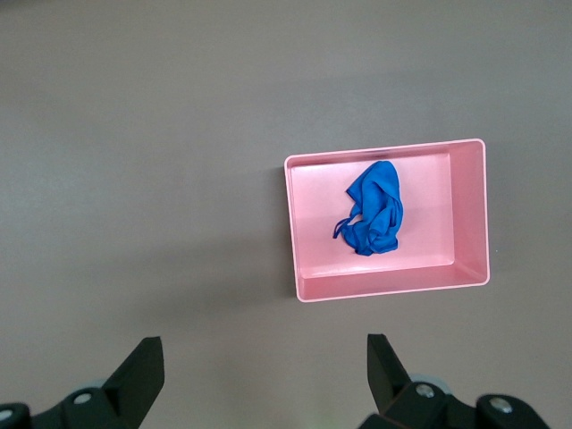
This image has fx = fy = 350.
**Question:** Guess how far the blue rag at pixel (375, 209) is from the lens. A rough figure will do. Tell me briefly.
**Answer:** Around 615 mm.

**Question:** Does the spot at (455, 391) appear closer to the camera than the pink bin at pixel (473, 215) in this picture?
**Answer:** no

**Question:** Quick one: depth of the spot at (526, 333)? A rough figure will do. Tell me briefly.
**Answer:** Close to 680 mm.

